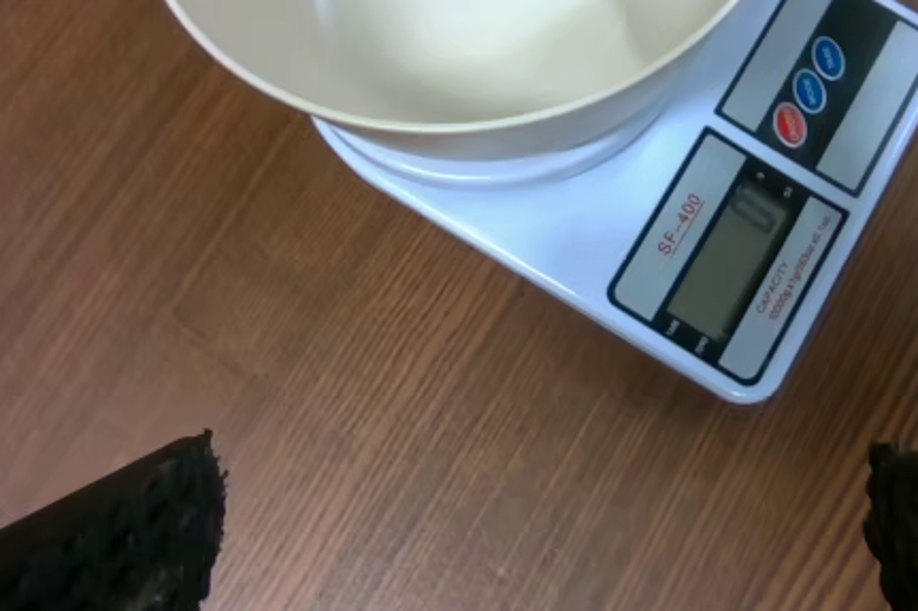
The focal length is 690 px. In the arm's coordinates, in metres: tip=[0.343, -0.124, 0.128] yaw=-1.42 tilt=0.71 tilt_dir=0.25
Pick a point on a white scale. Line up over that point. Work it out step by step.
White scale: at (682, 224)
Going straight down, the gripper lands at: (590, 439)
Error right in the picture ~ 0.031 m
Error up in the picture ~ 0.069 m
Picture right, in the arm's axes = (cos(yaw), sin(yaw)) = (cos(-1.42), sin(-1.42)) = (0.150, -0.989)
Picture up, in the arm's axes = (-sin(yaw), cos(yaw)) = (0.989, 0.150)
Move = error right * picture right + error up * picture up = 0.031 * (0.150, -0.989) + 0.069 * (0.989, 0.150) = (0.073, -0.020) m
Goal = tip + move = (0.343, -0.124) + (0.073, -0.020) = (0.416, -0.144) m
Distance to move = sqrt(0.073**2 + (-0.020)**2) = 0.076 m
Already lined up (within 0.02 m)? 0.076 >= 0.02, so no
